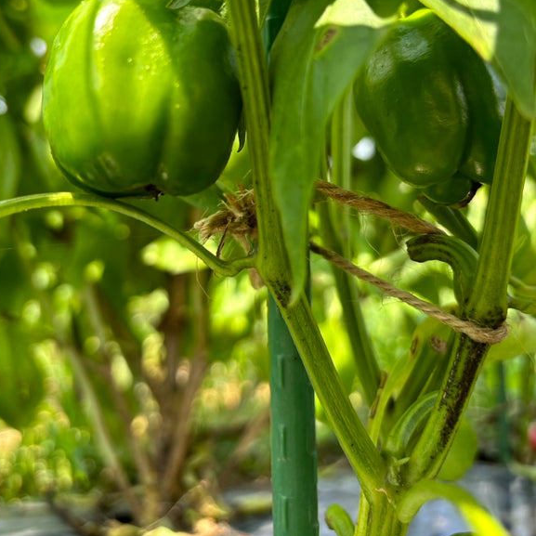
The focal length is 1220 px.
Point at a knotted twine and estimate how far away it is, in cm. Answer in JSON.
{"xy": [407, 221], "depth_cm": 46.9}
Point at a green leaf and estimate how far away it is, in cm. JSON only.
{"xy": [323, 76], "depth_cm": 37.3}
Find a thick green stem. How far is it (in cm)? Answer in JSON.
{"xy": [268, 213], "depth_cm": 42.5}
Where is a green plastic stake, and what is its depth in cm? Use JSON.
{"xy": [292, 438], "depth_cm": 54.3}
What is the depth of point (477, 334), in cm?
44.7
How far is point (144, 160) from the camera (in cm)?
44.7
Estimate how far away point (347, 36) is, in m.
0.376
